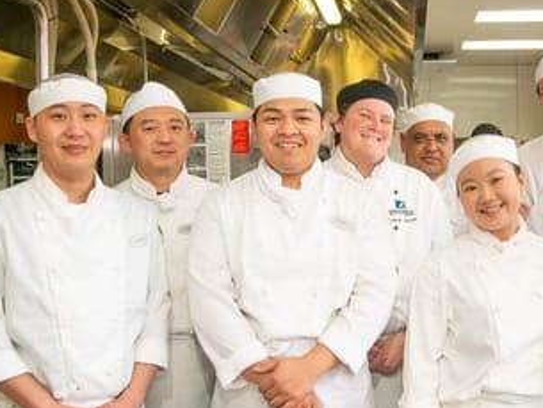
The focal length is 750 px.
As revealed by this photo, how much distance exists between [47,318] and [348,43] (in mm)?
4551

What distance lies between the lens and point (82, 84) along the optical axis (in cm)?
187

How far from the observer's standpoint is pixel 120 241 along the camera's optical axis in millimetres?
1885

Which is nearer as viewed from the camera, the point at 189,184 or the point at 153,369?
the point at 153,369

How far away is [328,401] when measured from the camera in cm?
183

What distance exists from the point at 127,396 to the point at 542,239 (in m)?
1.08

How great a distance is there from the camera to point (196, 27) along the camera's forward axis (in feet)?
10.9

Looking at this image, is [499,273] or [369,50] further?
[369,50]

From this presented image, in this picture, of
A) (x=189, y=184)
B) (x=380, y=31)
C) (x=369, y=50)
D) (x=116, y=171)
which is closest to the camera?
(x=189, y=184)

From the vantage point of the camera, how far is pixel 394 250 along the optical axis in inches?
78.2

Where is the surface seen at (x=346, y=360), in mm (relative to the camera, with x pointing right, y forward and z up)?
(180, 1787, -377)

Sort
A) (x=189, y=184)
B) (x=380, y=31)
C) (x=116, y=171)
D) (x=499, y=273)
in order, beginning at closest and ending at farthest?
(x=499, y=273)
(x=189, y=184)
(x=116, y=171)
(x=380, y=31)

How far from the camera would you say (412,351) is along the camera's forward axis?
173 cm

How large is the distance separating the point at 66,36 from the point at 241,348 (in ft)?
5.54

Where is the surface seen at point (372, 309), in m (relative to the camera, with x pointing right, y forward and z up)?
(0.25, 1.85, -0.26)

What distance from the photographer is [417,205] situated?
2.28 m

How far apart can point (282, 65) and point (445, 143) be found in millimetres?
2434

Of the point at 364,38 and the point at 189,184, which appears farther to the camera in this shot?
the point at 364,38

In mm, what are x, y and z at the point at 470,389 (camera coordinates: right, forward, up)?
(455, 1663, -424)

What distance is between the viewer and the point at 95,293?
182cm

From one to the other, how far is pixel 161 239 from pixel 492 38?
21.1 feet

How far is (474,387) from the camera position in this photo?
1.66 metres

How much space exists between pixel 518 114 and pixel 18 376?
8.64 m
